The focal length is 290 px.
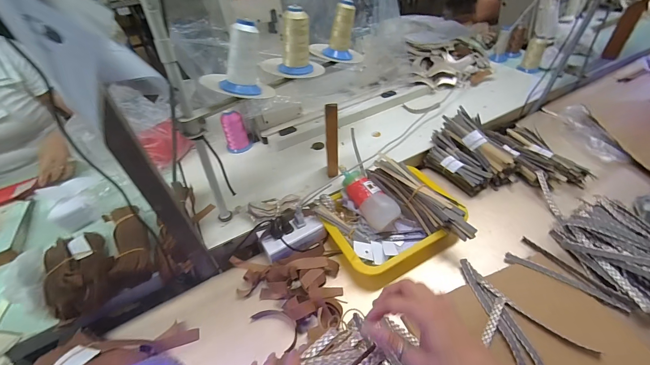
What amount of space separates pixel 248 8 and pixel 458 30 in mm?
1051

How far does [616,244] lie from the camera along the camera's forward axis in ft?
1.619

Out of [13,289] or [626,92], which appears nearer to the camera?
[13,289]

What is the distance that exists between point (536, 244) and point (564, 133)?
0.395m

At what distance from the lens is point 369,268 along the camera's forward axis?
0.503 m

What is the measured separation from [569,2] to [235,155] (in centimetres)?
157.0

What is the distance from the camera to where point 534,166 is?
64.8 centimetres

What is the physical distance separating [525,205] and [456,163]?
0.162 meters

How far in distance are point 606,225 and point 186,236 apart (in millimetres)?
725

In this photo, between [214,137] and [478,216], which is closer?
[478,216]

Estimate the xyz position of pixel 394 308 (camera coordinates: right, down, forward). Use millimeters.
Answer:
(73, 132, 304)

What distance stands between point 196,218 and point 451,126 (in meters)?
0.640

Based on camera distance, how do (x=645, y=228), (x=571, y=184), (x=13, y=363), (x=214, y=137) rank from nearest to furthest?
(x=13, y=363) → (x=645, y=228) → (x=571, y=184) → (x=214, y=137)

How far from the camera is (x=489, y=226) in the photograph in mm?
590

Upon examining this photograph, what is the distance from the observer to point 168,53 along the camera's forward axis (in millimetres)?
400

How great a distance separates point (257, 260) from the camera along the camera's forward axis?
57.4 cm

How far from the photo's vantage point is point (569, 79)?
91.1 centimetres

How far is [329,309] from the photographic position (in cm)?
47.7

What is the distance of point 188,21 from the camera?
2.051ft

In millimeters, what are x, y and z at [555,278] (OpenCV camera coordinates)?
(388, 162, 491)

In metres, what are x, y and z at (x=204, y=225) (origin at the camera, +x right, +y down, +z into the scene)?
(-0.247, 0.088, 0.599)

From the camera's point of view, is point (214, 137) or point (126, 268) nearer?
point (126, 268)

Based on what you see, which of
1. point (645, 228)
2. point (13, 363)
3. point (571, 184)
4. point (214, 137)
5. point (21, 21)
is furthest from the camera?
point (214, 137)
